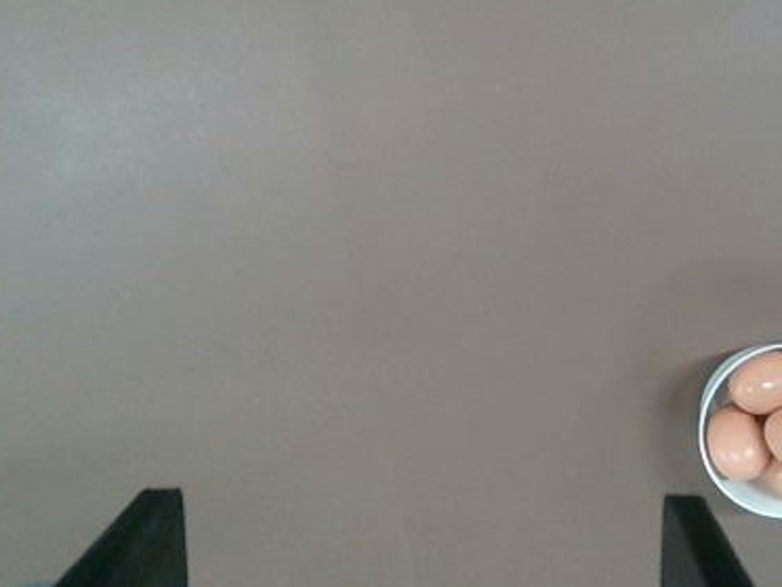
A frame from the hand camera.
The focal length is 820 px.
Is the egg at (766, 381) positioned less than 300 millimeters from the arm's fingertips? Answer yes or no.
No.
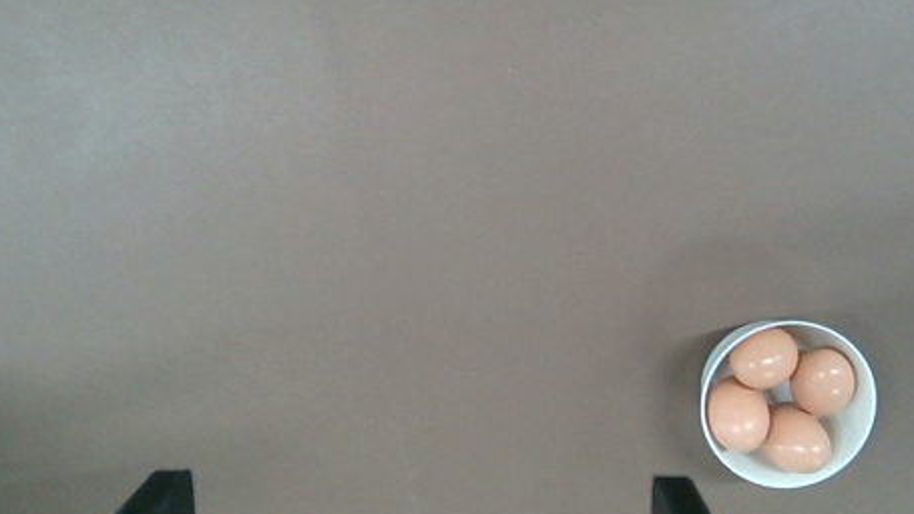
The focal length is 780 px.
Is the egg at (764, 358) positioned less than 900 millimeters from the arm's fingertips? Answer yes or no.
Yes.
